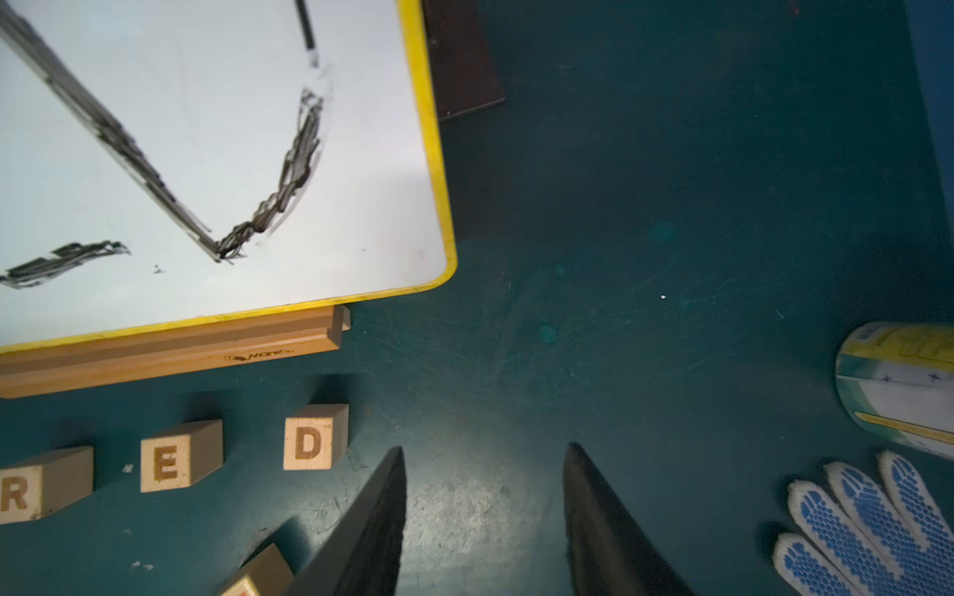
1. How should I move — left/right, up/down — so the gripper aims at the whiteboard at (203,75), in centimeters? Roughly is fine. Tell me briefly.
Shift it 8 cm to the left and 10 cm up.
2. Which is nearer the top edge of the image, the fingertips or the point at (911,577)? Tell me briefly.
The fingertips are nearer the top of the image than the point at (911,577).
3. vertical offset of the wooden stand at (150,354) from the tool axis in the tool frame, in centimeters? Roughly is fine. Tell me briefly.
The gripper should go 3 cm down.
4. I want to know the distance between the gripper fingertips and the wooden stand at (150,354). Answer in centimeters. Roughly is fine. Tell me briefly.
It's 21 cm.
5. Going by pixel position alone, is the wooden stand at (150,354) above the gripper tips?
Yes.
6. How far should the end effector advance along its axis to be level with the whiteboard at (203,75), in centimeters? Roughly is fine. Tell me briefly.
4 cm in the pointing direction.
